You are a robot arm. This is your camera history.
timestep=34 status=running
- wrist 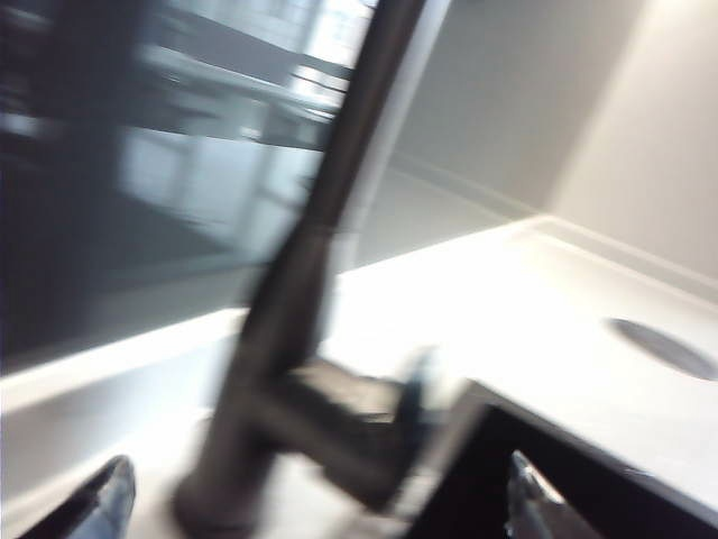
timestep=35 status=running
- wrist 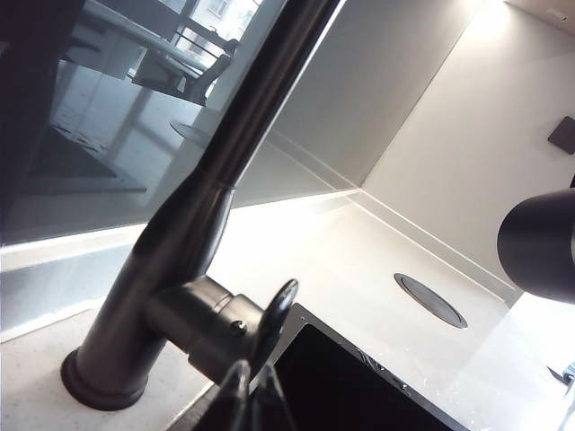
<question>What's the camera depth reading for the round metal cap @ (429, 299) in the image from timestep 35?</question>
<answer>0.825 meters.</answer>
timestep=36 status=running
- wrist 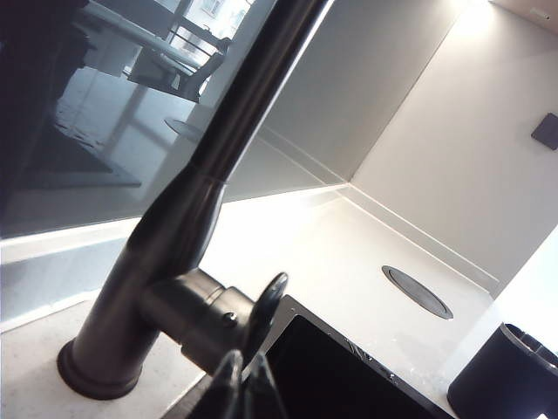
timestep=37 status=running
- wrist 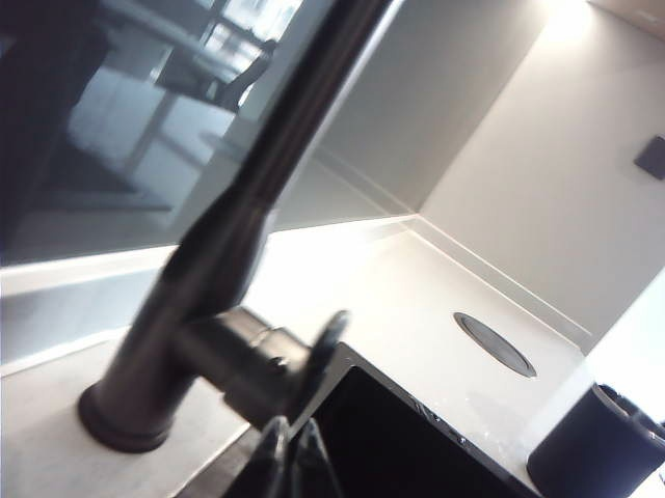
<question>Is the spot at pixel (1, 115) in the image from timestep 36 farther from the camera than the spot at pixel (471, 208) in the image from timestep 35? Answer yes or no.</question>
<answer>No.</answer>
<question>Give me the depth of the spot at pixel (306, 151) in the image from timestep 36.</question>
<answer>0.719 meters.</answer>
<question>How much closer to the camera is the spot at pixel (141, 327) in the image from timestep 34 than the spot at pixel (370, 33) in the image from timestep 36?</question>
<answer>0.416 meters.</answer>
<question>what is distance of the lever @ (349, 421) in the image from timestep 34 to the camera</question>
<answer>0.179 meters.</answer>
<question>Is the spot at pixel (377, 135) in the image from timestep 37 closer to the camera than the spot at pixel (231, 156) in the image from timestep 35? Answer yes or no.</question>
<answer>No.</answer>
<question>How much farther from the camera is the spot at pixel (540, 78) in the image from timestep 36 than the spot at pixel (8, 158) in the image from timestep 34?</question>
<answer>0.998 meters.</answer>
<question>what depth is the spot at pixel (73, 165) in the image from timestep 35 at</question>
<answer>0.237 meters.</answer>
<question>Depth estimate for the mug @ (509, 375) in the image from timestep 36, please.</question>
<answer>0.429 meters.</answer>
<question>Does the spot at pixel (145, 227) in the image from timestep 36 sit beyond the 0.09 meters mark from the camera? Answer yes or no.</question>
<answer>Yes.</answer>
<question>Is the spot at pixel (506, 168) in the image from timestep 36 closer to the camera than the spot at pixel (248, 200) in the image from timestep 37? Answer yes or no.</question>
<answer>No.</answer>
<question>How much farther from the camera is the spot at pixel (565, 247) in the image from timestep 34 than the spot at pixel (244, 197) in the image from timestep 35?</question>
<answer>0.713 meters.</answer>
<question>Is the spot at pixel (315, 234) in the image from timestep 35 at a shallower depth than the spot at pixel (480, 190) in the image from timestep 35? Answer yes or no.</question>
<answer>Yes.</answer>
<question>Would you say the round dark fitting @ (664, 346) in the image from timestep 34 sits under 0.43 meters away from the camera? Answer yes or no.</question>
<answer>No.</answer>
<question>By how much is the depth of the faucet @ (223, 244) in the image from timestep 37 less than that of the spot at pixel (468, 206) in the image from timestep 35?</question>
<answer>1.060 meters.</answer>
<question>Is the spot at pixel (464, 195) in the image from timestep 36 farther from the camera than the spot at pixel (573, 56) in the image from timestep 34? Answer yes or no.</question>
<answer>Yes.</answer>
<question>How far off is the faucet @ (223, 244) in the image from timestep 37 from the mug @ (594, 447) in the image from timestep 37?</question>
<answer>0.408 meters.</answer>
